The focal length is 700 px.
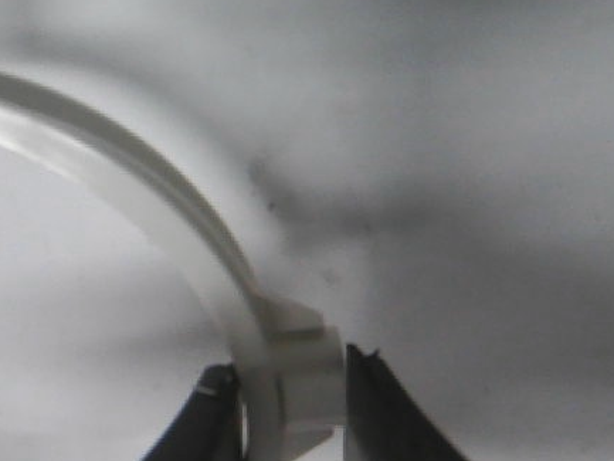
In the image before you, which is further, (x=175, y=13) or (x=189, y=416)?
(x=175, y=13)

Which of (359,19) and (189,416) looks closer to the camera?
(189,416)

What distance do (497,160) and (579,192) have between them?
0.058ft

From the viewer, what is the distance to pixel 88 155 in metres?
0.097

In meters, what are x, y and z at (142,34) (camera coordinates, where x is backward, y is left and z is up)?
(-0.136, 0.032, 0.038)

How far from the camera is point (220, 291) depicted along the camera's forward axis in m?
0.105

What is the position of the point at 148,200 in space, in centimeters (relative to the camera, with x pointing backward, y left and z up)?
(-10.0, 2.3, 0.4)

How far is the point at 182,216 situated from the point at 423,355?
7.6 cm

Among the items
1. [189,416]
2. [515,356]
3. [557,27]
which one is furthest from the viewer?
[515,356]

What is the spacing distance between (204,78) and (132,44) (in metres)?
0.016

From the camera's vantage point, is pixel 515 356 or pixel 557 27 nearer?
pixel 557 27

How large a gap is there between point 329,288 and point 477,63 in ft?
0.181

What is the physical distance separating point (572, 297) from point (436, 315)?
28mm

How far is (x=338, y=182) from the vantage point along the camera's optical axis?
0.144 m

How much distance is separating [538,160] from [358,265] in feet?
0.138

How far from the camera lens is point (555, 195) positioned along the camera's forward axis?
0.470ft

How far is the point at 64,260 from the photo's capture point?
0.500 ft

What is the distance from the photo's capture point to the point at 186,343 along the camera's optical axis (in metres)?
0.157

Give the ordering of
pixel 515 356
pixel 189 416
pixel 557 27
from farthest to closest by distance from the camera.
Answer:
pixel 515 356 > pixel 557 27 > pixel 189 416

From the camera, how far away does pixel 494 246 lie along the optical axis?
0.147m

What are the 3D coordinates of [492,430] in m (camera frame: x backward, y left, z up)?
(-0.161, -0.042, -0.045)

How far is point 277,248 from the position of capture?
14.9 cm

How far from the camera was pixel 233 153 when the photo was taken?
0.470ft
